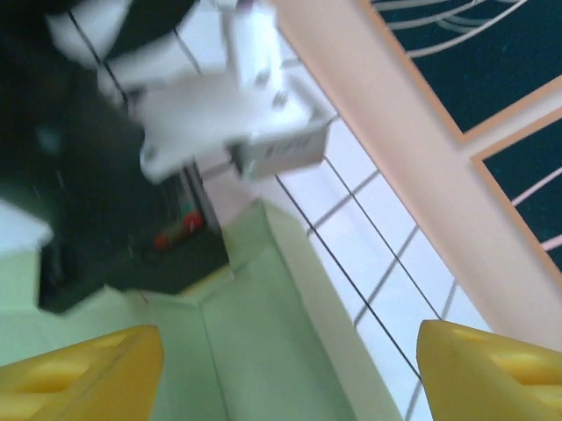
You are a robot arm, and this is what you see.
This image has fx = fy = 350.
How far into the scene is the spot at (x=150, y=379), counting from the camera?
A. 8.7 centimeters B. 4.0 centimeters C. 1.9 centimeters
A
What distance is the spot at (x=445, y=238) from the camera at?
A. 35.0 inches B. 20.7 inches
B
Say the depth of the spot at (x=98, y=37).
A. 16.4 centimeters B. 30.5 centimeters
B
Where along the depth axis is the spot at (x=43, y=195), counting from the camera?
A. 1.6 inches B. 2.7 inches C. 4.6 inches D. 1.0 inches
C
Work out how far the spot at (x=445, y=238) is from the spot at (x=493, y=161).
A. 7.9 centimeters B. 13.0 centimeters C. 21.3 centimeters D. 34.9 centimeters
B
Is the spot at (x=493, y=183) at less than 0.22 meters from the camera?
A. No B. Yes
A
